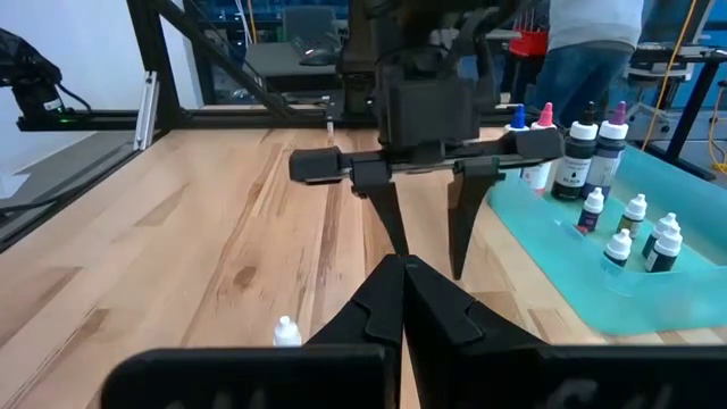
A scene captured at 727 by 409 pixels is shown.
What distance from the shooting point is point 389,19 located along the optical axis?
0.228m

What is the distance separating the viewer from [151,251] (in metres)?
0.369

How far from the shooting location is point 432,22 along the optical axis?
214mm

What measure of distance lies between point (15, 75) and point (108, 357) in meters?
0.682

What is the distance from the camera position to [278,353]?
0.035 meters

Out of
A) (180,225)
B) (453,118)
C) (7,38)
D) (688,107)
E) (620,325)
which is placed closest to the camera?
(453,118)

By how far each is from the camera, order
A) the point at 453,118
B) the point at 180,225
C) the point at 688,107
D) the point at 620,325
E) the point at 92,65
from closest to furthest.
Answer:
the point at 453,118, the point at 620,325, the point at 180,225, the point at 92,65, the point at 688,107

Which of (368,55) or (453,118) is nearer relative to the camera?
(453,118)

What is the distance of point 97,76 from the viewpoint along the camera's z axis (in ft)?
7.169

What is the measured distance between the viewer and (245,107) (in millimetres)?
772

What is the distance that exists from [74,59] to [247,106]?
1955 mm

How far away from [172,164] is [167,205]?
0.142 meters

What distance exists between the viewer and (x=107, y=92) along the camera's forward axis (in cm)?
228.1

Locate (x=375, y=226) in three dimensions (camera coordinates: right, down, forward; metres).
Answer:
(0.007, 0.022, 0.414)

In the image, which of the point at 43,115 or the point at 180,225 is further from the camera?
the point at 43,115

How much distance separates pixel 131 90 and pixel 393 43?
283.3 cm

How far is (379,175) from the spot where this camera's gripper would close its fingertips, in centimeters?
14.0

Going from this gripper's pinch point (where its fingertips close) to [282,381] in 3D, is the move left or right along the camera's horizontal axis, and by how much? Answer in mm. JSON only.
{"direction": "left", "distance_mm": 19}

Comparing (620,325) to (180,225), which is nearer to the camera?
(620,325)

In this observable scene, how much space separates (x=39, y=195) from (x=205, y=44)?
354mm

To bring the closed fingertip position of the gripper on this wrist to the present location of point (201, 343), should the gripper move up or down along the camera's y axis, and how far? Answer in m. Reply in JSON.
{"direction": "down", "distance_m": 0.083}

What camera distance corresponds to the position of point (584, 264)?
0.927 ft

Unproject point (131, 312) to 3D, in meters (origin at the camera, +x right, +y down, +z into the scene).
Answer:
(-0.192, 0.086, 0.296)

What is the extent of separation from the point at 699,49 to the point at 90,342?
10.017 ft

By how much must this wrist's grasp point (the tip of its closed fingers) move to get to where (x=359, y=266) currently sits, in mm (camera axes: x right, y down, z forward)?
(-20, 38, 243)

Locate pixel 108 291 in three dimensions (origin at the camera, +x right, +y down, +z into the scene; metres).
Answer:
(-0.226, 0.074, 0.317)

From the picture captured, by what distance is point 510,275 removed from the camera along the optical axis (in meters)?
0.341
